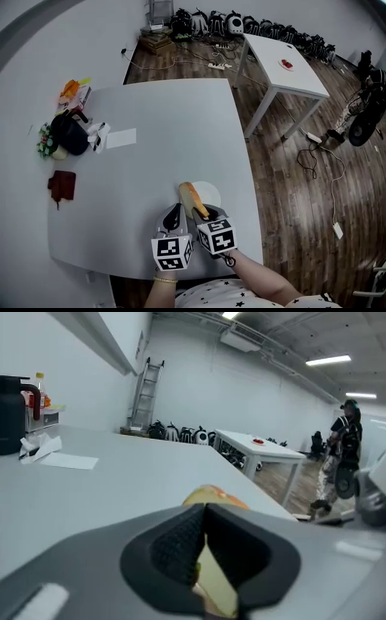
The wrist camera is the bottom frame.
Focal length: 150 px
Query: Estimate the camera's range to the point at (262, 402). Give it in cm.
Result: 353.9 centimeters
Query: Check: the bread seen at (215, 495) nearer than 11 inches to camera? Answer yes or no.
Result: yes
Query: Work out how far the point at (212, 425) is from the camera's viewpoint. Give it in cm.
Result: 339.7 centimeters
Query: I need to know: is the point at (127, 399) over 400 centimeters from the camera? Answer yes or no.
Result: no
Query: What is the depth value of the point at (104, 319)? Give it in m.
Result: 0.598 meters
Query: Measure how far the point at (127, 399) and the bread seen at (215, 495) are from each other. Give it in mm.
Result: 2957 millimeters
